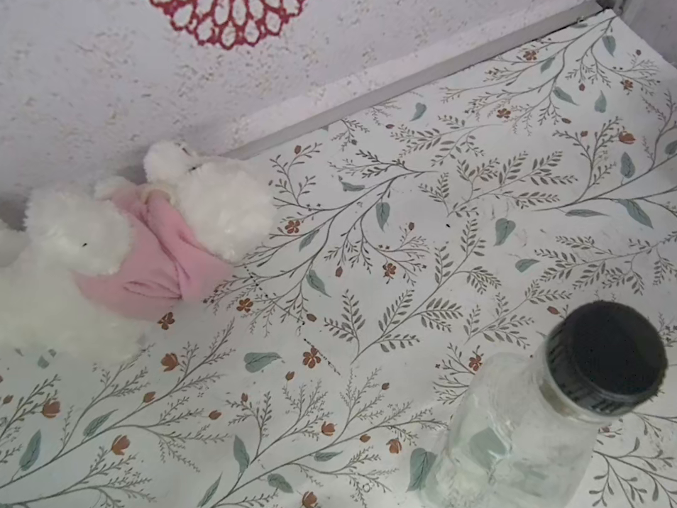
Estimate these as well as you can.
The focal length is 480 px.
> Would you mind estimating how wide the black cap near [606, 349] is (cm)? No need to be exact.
3 centimeters
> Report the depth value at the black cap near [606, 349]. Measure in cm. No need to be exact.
13 centimeters
